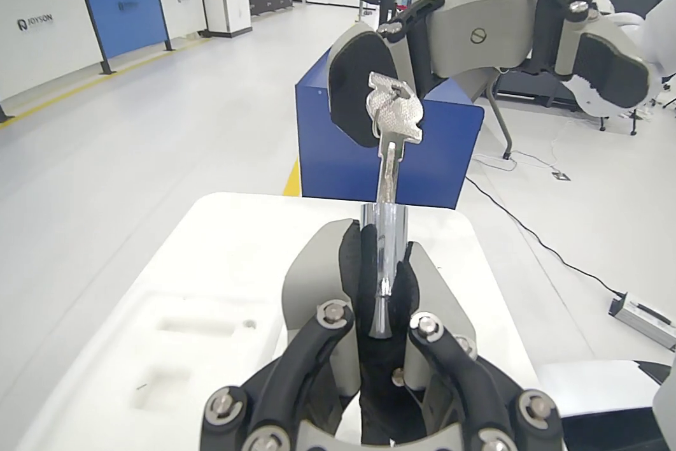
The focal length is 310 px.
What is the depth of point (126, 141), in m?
2.020
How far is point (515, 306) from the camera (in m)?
1.333
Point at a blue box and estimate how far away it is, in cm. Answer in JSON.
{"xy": [336, 169], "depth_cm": 72.7}
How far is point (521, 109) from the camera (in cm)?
362.1
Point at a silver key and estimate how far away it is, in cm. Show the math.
Location: (392, 106)
Endpoints: (375, 137), (421, 137)
Size in the image = 421 − 375 = 46 px
Real size ≈ 1.8 cm
Depth = focal length × real size ÷ size in the image = 310 × 1.8 ÷ 46 = 12.1 cm
